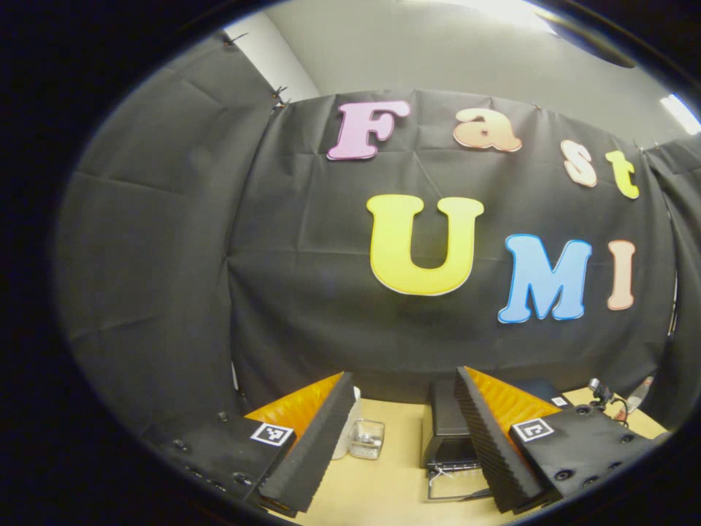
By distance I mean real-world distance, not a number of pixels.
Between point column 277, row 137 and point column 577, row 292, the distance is 130.0 centimeters.
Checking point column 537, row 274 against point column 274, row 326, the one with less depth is point column 537, row 274.
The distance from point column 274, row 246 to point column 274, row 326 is 31.2 centimeters.
